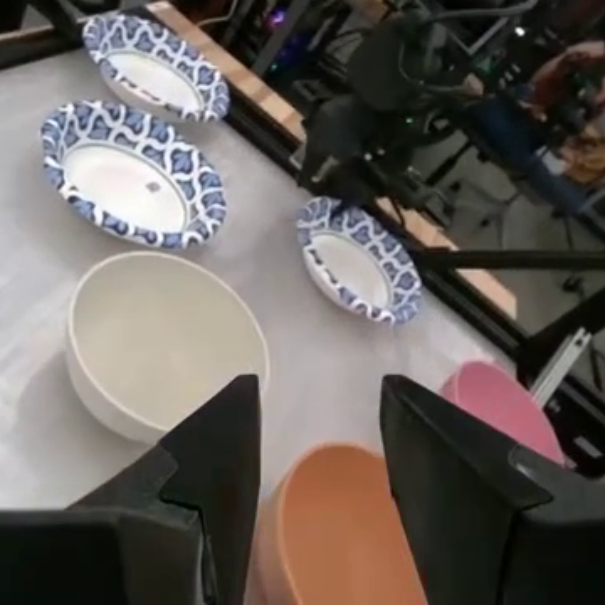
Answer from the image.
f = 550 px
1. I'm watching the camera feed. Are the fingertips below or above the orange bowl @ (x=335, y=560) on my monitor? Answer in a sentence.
In the camera image, the fingertips are above the orange bowl @ (x=335, y=560).
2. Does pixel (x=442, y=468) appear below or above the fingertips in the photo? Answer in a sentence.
Pixel (x=442, y=468) appears below the fingertips in the photo.
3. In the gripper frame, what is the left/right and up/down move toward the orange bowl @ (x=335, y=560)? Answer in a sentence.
To line the gripper up with the orange bowl @ (x=335, y=560), it should move 0.041 metres right and 0.279 metres down.
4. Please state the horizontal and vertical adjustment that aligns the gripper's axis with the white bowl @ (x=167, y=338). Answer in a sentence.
To center the white bowl @ (x=167, y=338) on the tool axis, the gripper moves 0.103 metres left and 0.138 metres down.
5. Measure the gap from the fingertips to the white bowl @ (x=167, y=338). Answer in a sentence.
From the end effector fingertips to the white bowl @ (x=167, y=338) it is 0.394 metres.
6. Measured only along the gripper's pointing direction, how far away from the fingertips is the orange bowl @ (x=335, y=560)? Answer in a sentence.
Moving straight along its axis, the tool tip reaches the level of the orange bowl @ (x=335, y=560) after 0.238 metres.
